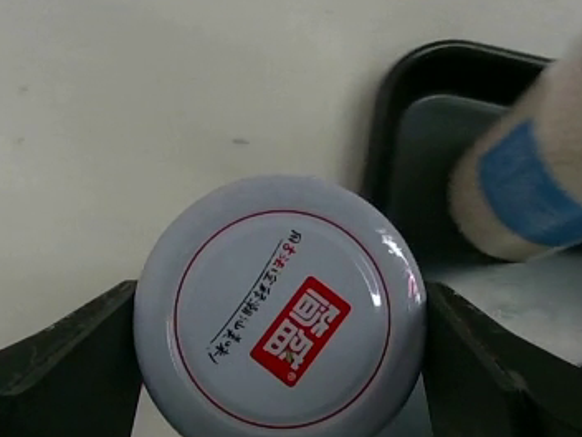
How far back from the lens is the spot at (10, 376) (cm)? -> 9.0 cm
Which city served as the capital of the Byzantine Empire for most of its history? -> Constantinople served as the capital of the Byzantine Empire for most of its history.
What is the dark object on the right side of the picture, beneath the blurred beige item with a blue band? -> A black tray
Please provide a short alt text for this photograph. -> A round white lid with red and black Chinese lettering is seen from above between dark gripper fingers, near a black tray.
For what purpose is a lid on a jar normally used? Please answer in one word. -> Covering
Say the depth of the black rectangular tray at (386, 101). Use cm. -> 27.9 cm
